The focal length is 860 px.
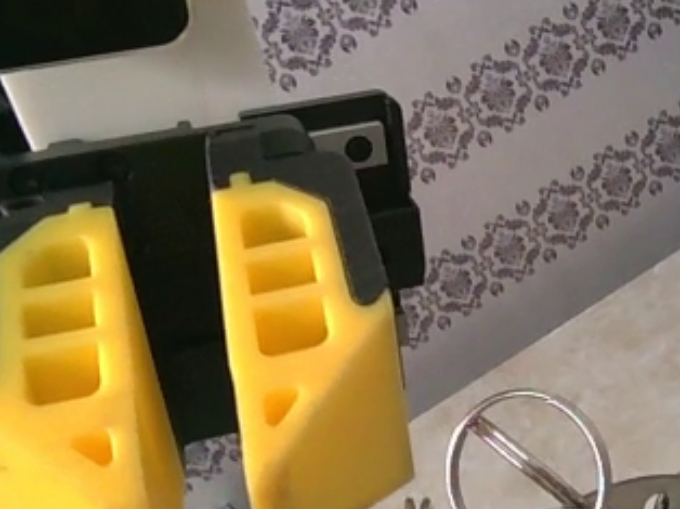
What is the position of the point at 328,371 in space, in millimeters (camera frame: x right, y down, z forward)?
(-2, 17, 121)

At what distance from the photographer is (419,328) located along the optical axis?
2.666 feet

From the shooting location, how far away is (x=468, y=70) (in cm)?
74.0

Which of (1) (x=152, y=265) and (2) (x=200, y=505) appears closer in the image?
(1) (x=152, y=265)

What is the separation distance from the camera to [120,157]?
0.169 m

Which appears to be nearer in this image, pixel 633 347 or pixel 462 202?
pixel 633 347

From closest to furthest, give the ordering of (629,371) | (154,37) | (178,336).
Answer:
(154,37) < (178,336) < (629,371)

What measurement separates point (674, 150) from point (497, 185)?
6.96 inches

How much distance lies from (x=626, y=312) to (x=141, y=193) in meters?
0.631

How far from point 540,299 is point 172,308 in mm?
677

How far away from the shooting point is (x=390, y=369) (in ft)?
0.424

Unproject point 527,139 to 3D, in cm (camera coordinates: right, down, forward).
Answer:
(17.0, -10.4, 76.7)

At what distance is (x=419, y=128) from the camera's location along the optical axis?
29.56 inches

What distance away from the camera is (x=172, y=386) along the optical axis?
185 mm

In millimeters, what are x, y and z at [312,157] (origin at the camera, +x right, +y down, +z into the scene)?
(-5, -18, 162)

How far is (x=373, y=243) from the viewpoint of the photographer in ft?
0.463

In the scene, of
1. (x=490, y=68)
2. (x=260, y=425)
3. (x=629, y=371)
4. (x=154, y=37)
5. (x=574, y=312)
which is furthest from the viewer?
(x=574, y=312)

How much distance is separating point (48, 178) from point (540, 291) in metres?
0.694

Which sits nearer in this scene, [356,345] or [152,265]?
[356,345]

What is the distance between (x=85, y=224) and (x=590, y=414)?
1.845 ft

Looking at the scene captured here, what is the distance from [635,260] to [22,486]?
2.543 feet

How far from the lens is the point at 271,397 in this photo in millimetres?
119

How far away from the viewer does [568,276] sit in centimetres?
81.3
